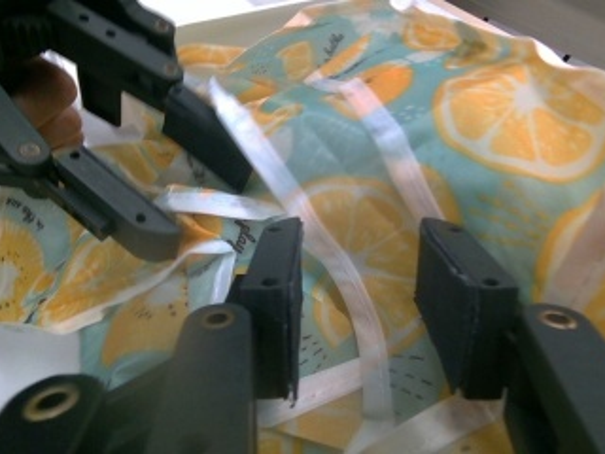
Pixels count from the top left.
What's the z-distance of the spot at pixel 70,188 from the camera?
12.7 centimeters
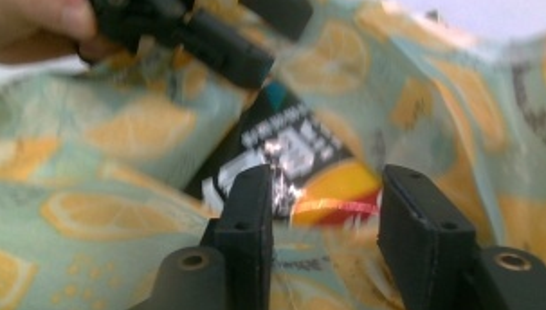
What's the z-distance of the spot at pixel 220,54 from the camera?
17.3 centimeters
